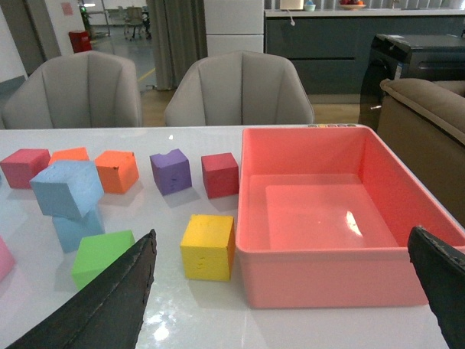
**Question:** How far ahead along the tool axis is the blue block located at (69,190) from the TCP?
**Answer:** approx. 0.247 metres

**Question:** Which way should the end effector shift to line up with the blue block located at (69,190), left or right?
**Answer:** left

